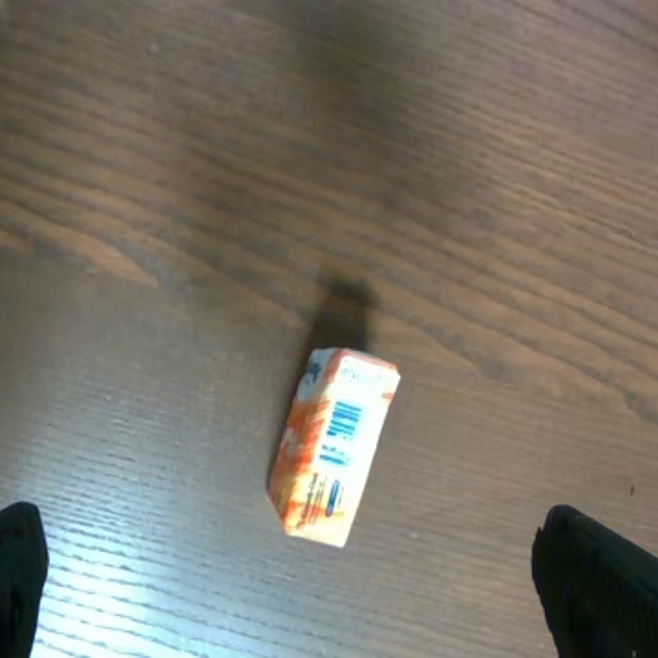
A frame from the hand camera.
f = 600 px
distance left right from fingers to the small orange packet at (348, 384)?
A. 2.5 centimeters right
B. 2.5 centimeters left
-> A.
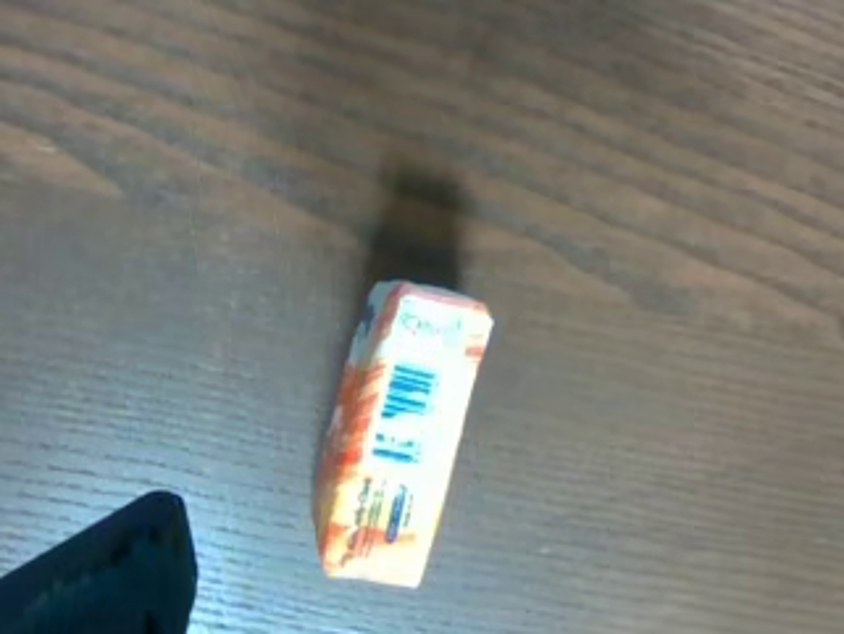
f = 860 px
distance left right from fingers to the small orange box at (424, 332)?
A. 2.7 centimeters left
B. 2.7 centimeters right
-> A.
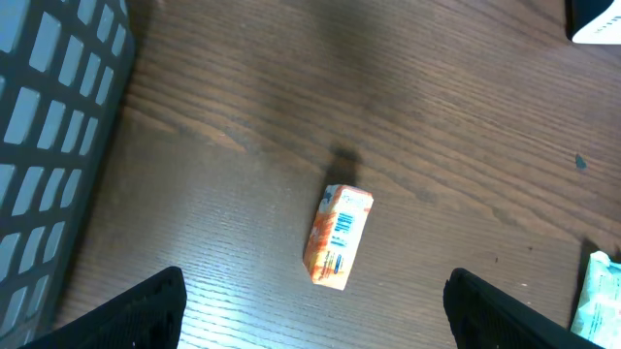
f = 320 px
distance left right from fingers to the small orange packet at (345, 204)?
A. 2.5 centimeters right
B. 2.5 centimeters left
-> A.
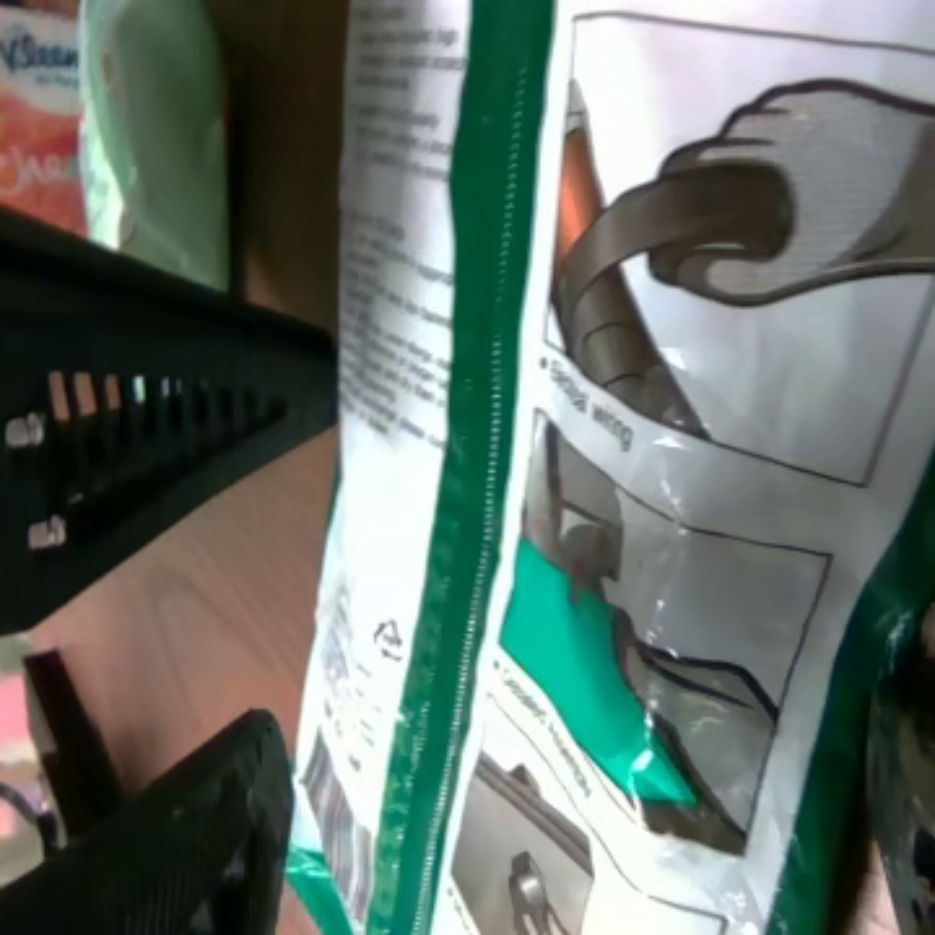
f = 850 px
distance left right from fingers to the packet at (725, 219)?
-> 1.9 centimeters right
